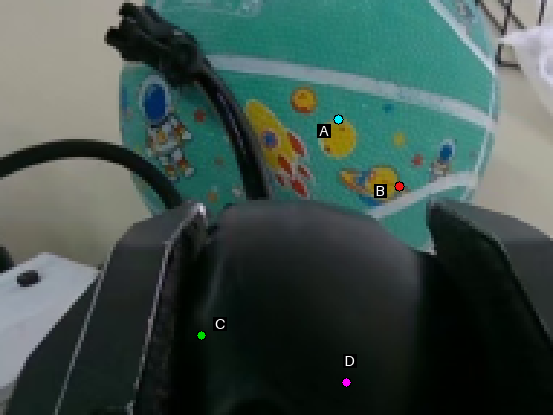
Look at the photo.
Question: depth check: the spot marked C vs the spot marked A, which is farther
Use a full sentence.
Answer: Between the spot marked C and the spot marked A, the more distant from the lens is the spot marked A.

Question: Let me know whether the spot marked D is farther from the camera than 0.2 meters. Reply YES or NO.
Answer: NO

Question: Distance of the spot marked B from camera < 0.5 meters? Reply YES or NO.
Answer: YES

